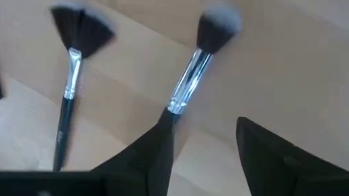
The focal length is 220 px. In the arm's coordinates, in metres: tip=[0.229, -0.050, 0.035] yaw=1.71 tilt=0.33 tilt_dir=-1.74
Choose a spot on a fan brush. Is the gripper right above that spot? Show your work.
Fan brush: at (72, 73)
Spot straight below the gripper: (223, 104)
Error right in the image ≈ -0.122 m
Error up in the image ≈ 0.016 m
Image right, in the arm's axes = (cos(yaw), sin(yaw)) = (cos(1.71), sin(1.71)) = (-0.139, 0.990)
Image up, in the arm's axes = (-sin(yaw), cos(yaw)) = (-0.990, -0.139)
Move = error right × image right + error up × image up = -0.122 × (-0.139, 0.990) + 0.016 × (-0.990, -0.139) = (0.001, -0.123) m
Goal = tip + move = (0.229, -0.050) + (0.001, -0.123) = (0.230, -0.173) m
Distance to move = √(0.001² + (-0.123)²) = 0.123 m
Lined up (within 0.02 m)? 0.123 ≥ 0.02, so no
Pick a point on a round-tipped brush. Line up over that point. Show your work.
Round-tipped brush: at (197, 59)
Spot straight below the gripper: (223, 104)
Error right in the image ≈ -0.018 m
Error up in the image ≈ 0.030 m
Image right, in the arm's axes = (cos(yaw), sin(yaw)) = (cos(1.71), sin(1.71)) = (-0.139, 0.990)
Image up, in the arm's axes = (-sin(yaw), cos(yaw)) = (-0.990, -0.139)
Move = error right × image right + error up × image up = -0.018 × (-0.139, 0.990) + 0.030 × (-0.990, -0.139) = (-0.027, -0.022) m
Goal = tip + move = (0.229, -0.050) + (-0.027, -0.022) = (0.202, -0.072) m
Distance to move = √((-0.027)² + (-0.022)²) = 0.035 m
Lined up to begin with (within 0.02 m)? 0.035 ≥ 0.02, so no
